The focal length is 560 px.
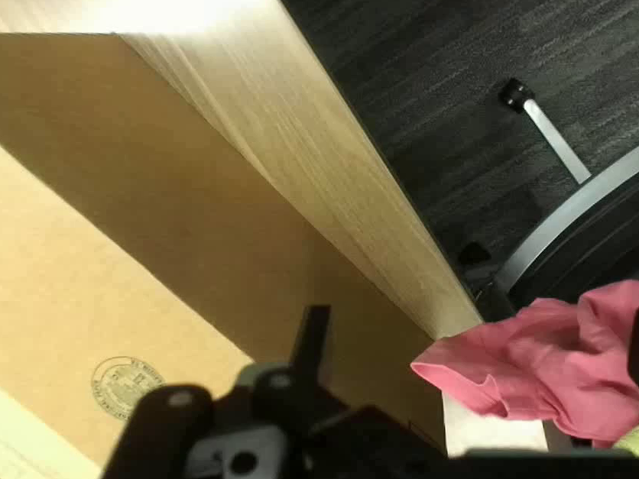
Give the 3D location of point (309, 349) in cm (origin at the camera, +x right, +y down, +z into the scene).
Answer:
(-0.2, 2.6, 13.0)

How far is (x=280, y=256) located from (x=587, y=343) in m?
0.26

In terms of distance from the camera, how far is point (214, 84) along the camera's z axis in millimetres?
566

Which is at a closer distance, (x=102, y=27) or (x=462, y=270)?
(x=102, y=27)

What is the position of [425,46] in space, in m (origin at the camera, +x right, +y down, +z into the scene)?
(0.227, -0.411, 1.187)

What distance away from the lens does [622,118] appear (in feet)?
3.83

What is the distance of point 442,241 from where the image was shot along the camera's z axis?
1.34 m

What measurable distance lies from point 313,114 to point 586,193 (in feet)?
1.40

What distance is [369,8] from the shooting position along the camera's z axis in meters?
1.18

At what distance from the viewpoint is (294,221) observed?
571 millimetres

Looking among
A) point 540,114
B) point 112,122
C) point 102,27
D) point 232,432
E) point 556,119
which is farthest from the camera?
point 556,119

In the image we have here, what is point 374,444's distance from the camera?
0.288ft

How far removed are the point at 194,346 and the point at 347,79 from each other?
0.99 meters

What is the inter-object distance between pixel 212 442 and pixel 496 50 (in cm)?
121.1

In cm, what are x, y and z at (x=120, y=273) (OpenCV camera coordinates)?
(-11.8, 2.0, 34.9)

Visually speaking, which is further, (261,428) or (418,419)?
(418,419)

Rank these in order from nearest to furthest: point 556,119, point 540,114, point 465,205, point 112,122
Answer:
point 112,122, point 540,114, point 556,119, point 465,205

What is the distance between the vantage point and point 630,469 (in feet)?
0.28

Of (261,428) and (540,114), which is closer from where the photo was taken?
(261,428)

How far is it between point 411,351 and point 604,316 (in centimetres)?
22.4

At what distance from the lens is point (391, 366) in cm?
49.5

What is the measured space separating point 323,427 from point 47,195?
11.62 inches

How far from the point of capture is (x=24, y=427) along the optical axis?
1.305 ft
